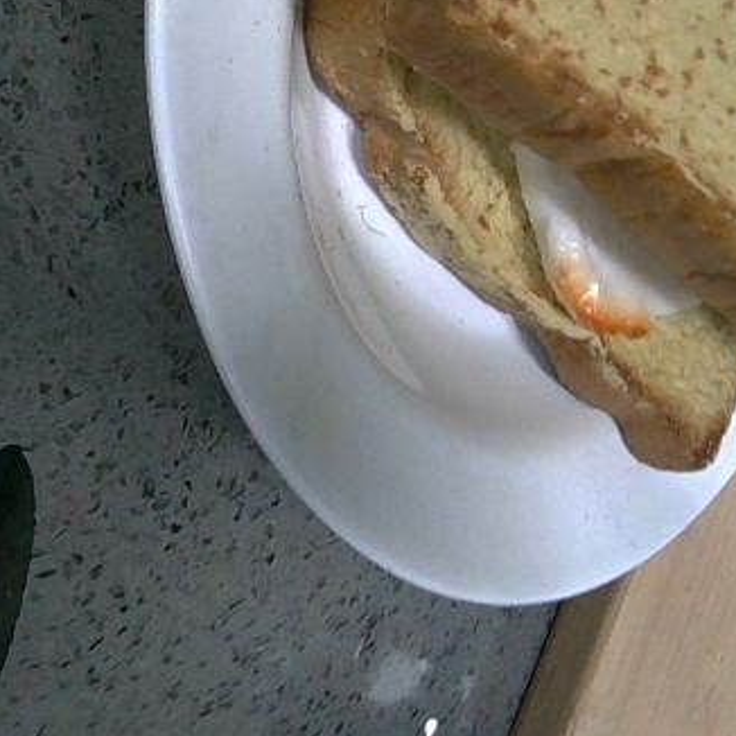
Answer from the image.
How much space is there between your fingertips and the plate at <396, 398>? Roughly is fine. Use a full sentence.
The plate at <396, 398> lies roughly 6 centimeters from the fingertips.

